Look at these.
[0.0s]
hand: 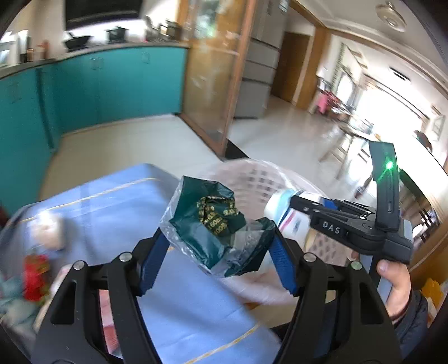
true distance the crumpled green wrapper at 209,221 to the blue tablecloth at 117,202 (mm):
239
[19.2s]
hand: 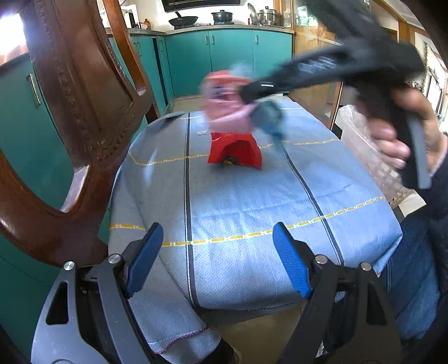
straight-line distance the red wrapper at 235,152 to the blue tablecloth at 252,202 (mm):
80
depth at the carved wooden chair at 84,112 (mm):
136
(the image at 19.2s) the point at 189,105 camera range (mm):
1556
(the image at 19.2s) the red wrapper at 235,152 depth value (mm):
252
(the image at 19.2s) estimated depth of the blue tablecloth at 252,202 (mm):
214
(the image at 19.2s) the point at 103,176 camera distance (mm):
157
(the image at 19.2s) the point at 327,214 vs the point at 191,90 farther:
point at 191,90
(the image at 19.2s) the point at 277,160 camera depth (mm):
263
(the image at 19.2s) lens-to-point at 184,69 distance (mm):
1439
